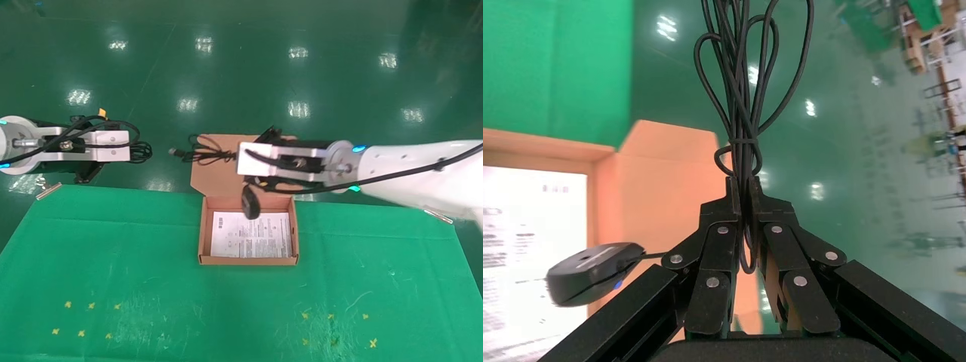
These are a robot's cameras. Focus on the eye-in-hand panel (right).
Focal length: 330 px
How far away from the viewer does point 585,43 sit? around 461 millimetres
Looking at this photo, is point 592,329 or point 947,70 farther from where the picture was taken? point 947,70
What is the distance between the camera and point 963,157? around 4485 millimetres
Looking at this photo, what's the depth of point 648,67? around 543 millimetres
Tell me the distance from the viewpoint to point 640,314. around 82 millimetres
